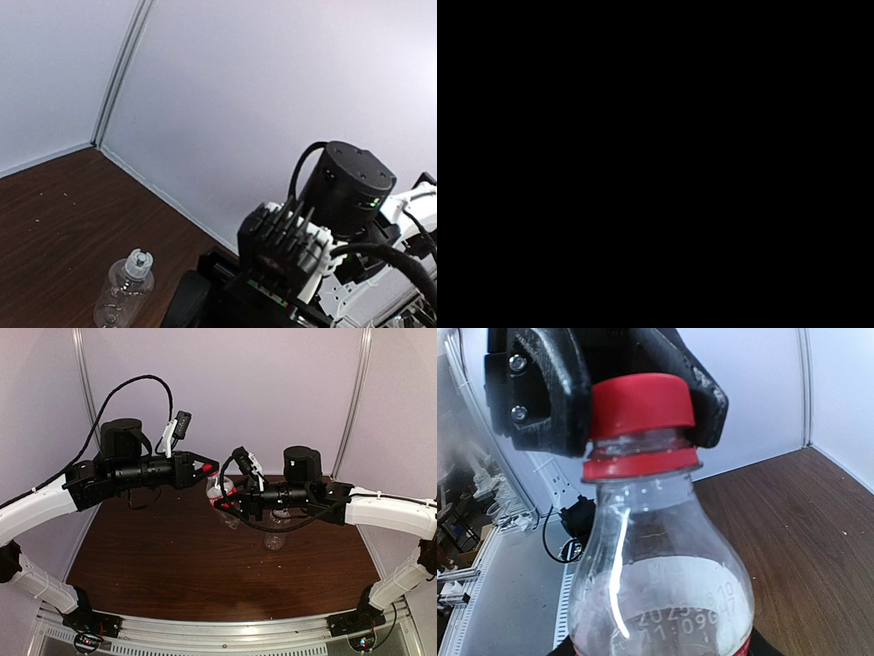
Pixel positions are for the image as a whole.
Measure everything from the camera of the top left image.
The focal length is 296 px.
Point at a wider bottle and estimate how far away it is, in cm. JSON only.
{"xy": [125, 297], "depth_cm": 39.0}
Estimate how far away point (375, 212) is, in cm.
17.9
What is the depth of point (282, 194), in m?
0.700
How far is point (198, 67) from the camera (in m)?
0.694
